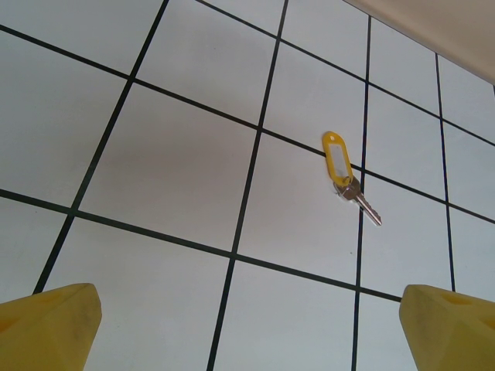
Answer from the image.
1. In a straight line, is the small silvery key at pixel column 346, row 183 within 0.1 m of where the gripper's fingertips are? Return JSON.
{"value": false}
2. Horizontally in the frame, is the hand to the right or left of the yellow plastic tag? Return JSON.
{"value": "left"}
